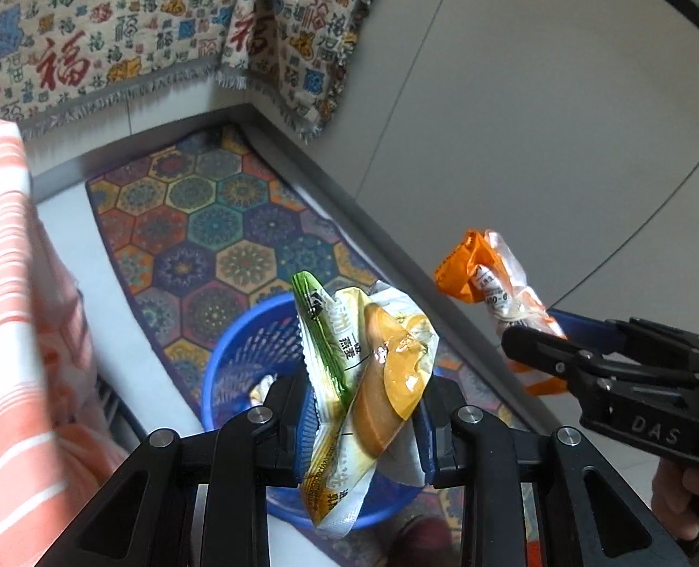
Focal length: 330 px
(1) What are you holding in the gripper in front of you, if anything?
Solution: I'm holding a crumpled plastic food wrapper with green, yellow and white on it.
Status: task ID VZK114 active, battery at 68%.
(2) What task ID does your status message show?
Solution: The task ID is VZK114.
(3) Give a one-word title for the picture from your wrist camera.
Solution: Tidying
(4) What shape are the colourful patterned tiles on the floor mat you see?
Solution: Hexagons
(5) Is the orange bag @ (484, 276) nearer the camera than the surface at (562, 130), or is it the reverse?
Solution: the orange bag @ (484, 276)
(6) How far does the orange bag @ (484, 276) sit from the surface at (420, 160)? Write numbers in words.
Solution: sixteen inches
